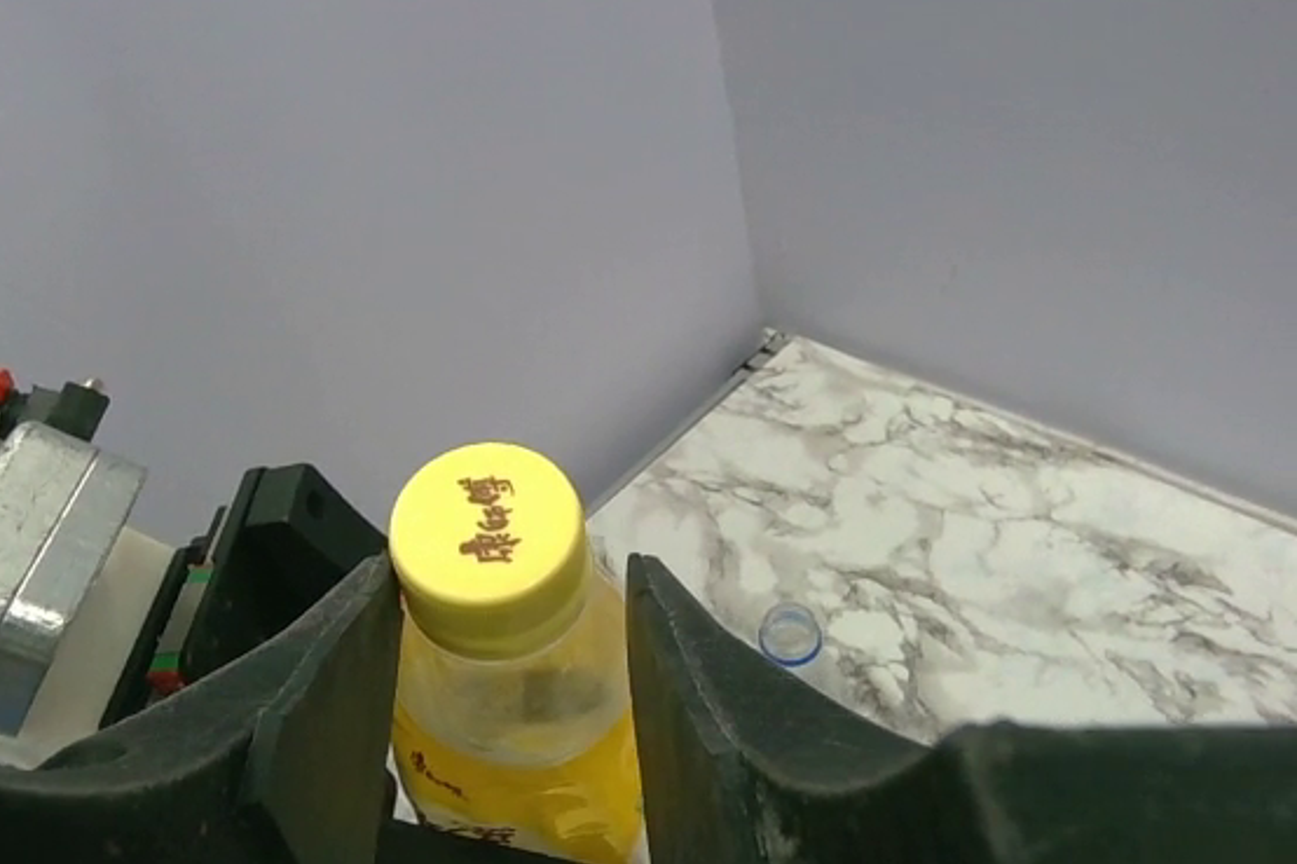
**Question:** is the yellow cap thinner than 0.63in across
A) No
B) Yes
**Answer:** A) No

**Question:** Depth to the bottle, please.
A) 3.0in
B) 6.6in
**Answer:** B) 6.6in

